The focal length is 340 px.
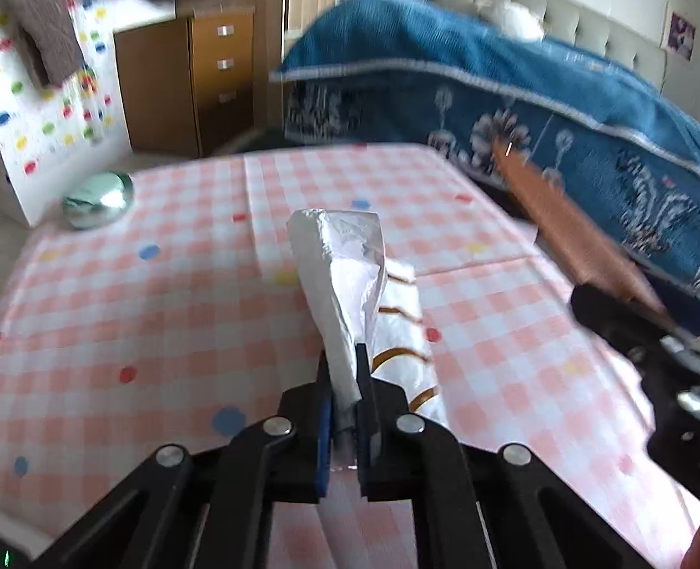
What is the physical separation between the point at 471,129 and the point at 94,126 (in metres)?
1.38

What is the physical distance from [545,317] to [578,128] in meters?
0.34

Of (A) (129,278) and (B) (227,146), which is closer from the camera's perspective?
(A) (129,278)

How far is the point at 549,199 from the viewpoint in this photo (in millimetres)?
130

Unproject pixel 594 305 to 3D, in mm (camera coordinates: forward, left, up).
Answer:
(101, -88, -8)

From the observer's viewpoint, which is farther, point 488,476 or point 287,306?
point 287,306

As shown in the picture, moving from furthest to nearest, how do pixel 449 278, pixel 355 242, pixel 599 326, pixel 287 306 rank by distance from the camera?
pixel 449 278 → pixel 287 306 → pixel 355 242 → pixel 599 326

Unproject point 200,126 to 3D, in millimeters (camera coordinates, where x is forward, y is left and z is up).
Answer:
(1104, 562, 594)

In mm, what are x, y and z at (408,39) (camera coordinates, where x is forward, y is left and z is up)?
(327, -72, 290)

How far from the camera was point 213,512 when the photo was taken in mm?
48

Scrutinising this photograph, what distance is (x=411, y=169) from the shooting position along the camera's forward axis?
32.0cm

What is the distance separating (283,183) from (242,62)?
124.6cm

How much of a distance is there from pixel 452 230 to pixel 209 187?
203 millimetres

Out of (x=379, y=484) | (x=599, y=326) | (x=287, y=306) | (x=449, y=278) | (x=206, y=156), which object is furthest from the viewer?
(x=206, y=156)

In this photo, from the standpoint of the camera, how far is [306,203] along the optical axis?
258 millimetres

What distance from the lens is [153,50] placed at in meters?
0.89

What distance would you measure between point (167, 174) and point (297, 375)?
0.808 feet

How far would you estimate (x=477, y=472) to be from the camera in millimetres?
66

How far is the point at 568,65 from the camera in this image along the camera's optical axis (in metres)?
0.32

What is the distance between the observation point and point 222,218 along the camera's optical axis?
9.31 inches

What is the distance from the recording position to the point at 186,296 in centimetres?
18.1

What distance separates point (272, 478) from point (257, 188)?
0.25 m

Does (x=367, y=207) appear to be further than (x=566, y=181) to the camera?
No
